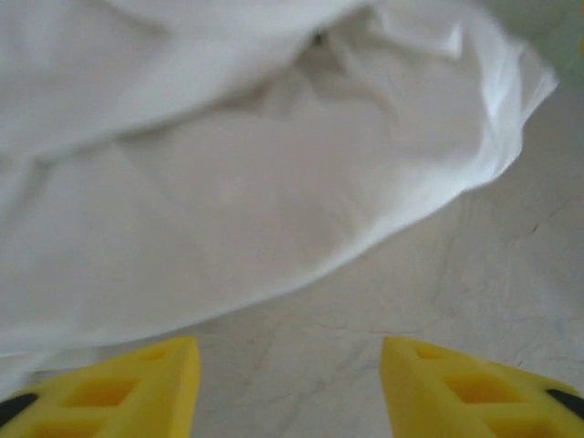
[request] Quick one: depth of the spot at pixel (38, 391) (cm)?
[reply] approx. 6.5cm
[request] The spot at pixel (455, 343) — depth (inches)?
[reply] approx. 7.7in
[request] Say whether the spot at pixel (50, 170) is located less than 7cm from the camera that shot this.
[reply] no
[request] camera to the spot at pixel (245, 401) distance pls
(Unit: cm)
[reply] approx. 16.3cm
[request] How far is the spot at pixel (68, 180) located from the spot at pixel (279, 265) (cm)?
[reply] approx. 10.7cm
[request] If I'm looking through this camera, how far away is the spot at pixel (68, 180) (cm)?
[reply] approx. 16.7cm
